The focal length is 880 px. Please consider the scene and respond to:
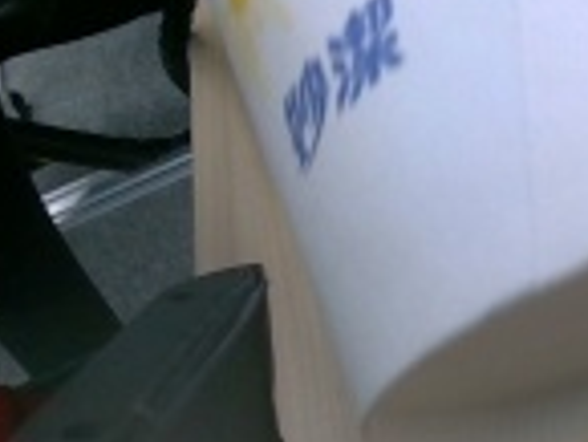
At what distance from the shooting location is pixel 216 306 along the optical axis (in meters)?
0.092

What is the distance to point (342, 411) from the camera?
22.8 centimetres

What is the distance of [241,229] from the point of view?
0.289 m

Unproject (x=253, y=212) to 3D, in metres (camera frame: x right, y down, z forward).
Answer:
(-0.011, -0.002, 0.292)

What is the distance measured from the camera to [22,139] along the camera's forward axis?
4.664 ft

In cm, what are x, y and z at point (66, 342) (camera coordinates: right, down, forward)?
(-12.5, 7.1, 54.7)

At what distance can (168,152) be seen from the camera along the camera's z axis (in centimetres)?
142.8

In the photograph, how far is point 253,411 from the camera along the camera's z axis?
0.094m

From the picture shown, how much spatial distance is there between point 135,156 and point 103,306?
2.904ft

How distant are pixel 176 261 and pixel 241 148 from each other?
3.210 ft

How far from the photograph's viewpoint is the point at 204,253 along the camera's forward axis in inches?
11.43

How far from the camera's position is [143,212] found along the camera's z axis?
137.8 centimetres

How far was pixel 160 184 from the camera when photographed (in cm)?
140.1

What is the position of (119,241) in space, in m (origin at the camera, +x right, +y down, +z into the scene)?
(-0.239, 0.031, 1.362)
